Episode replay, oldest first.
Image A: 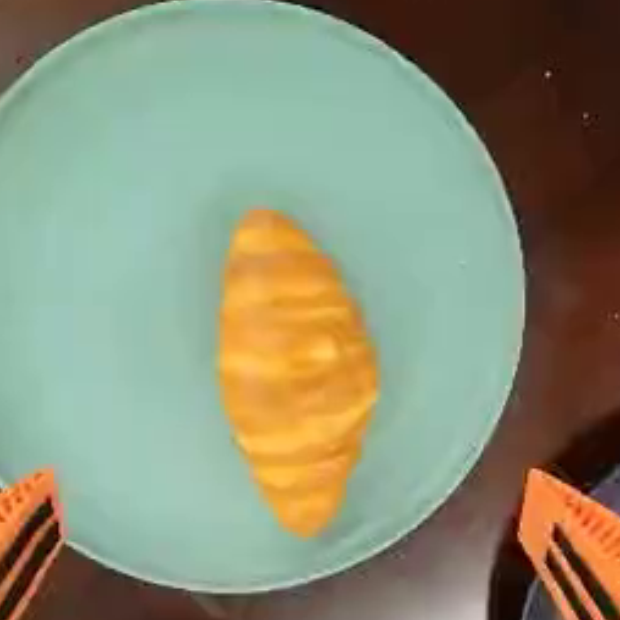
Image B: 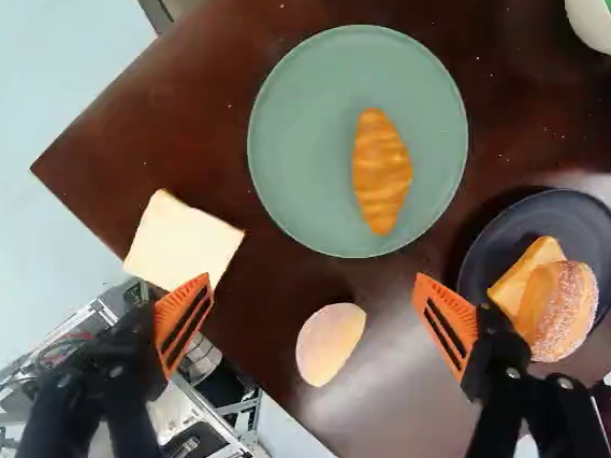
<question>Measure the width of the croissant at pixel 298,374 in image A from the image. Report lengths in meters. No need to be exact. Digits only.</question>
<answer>0.07</answer>
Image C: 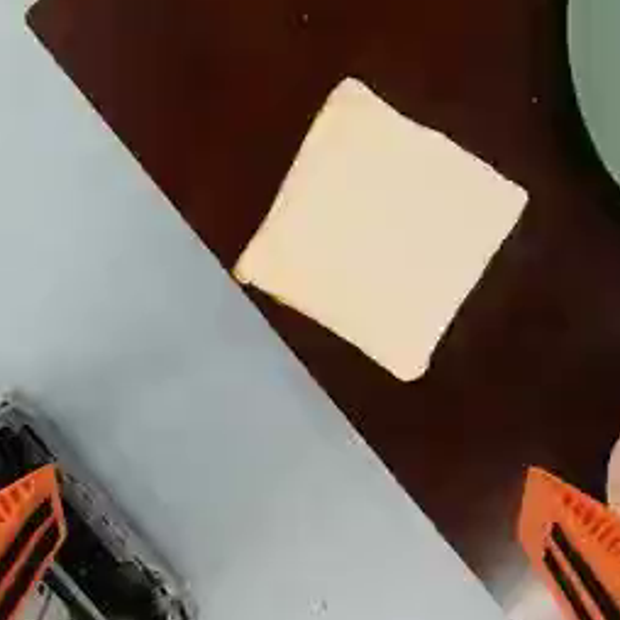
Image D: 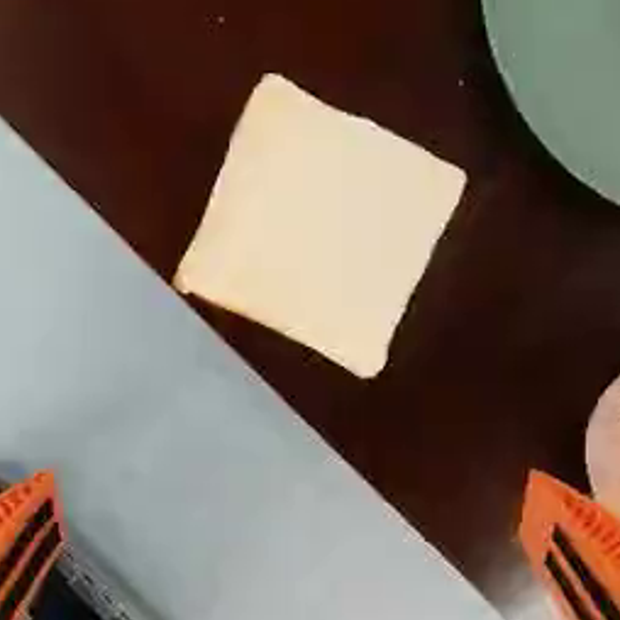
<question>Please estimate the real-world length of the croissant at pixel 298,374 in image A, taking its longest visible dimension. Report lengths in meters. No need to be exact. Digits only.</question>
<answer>0.13</answer>
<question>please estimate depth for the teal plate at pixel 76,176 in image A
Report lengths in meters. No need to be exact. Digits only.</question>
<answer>0.24</answer>
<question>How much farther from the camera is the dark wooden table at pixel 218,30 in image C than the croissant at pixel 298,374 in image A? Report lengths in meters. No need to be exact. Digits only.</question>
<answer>0.06</answer>
